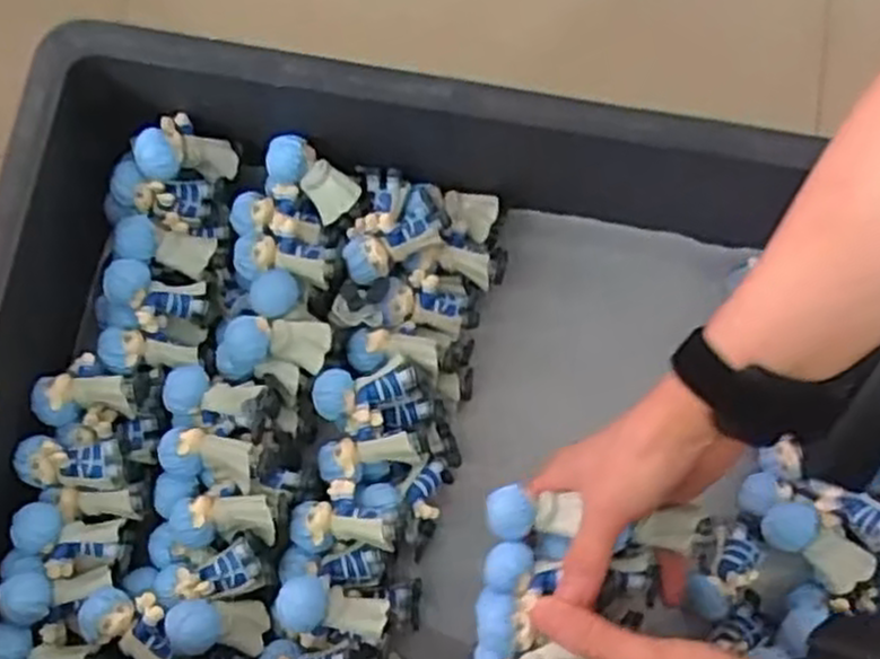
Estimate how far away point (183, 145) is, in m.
0.48
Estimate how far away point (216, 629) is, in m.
0.44
